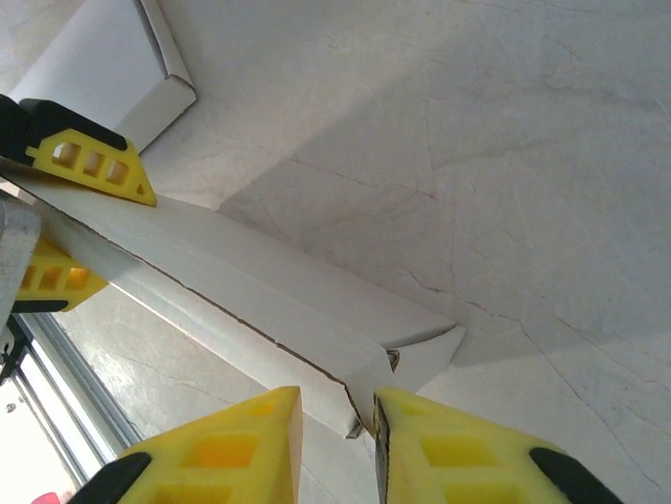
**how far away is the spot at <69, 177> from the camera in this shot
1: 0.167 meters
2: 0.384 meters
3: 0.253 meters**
1

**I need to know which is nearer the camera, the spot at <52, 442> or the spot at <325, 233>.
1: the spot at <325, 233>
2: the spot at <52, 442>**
1

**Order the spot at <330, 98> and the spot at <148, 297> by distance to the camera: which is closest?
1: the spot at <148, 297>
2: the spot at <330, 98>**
1

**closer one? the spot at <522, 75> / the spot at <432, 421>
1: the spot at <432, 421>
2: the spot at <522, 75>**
1

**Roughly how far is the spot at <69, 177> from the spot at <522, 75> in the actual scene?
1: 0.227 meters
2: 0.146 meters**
1

